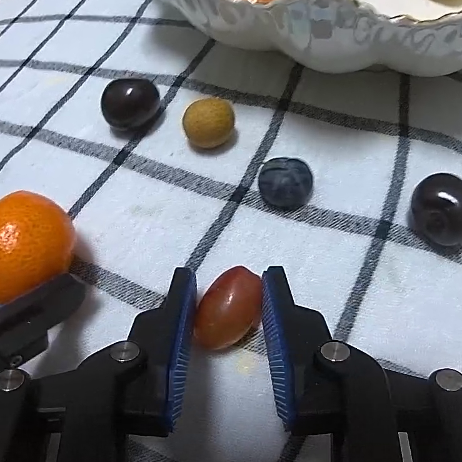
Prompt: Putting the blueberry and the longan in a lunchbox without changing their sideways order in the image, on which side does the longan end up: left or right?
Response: left

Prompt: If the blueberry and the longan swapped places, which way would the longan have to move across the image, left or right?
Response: right

